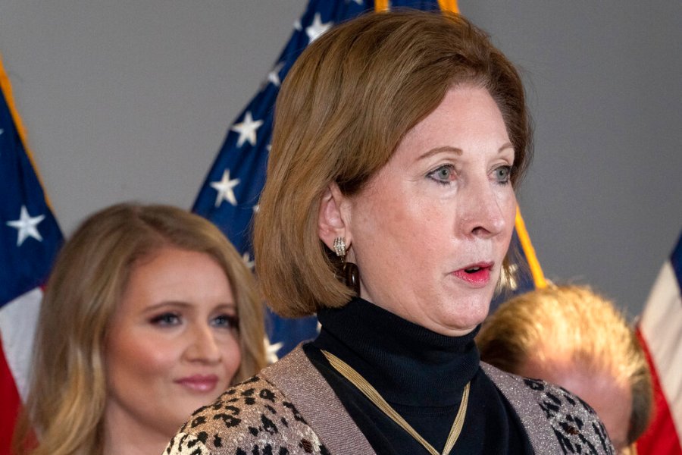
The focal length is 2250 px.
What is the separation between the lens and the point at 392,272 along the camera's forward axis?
3.20 meters

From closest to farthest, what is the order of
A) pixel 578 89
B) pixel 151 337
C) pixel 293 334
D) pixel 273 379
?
pixel 273 379 < pixel 151 337 < pixel 293 334 < pixel 578 89

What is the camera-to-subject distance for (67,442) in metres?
6.10

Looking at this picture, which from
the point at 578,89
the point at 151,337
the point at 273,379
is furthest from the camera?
the point at 578,89

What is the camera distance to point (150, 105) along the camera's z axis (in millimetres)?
7879

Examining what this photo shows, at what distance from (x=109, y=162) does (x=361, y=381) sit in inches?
180

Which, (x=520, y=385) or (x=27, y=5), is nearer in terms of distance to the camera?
(x=520, y=385)

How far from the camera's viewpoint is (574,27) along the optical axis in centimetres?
864

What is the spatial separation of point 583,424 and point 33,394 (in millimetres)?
3220

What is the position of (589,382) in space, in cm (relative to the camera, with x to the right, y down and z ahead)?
(58, 36, 528)

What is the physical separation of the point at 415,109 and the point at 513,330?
93.5 inches

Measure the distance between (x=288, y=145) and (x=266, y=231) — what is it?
0.50ft

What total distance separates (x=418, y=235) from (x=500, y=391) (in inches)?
20.5

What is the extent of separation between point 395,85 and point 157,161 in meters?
4.78

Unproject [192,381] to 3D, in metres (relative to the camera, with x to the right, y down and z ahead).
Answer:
(-0.40, 0.42, 6.13)

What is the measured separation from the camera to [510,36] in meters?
8.54

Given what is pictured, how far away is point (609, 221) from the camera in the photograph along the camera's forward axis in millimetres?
8648

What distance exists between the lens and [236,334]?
654cm

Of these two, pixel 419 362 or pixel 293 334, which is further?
pixel 293 334

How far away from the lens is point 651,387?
5.59 meters

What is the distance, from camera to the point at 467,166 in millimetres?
3176

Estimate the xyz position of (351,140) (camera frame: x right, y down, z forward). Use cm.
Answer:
(2, -12, 322)

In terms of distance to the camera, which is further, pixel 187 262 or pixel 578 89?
pixel 578 89
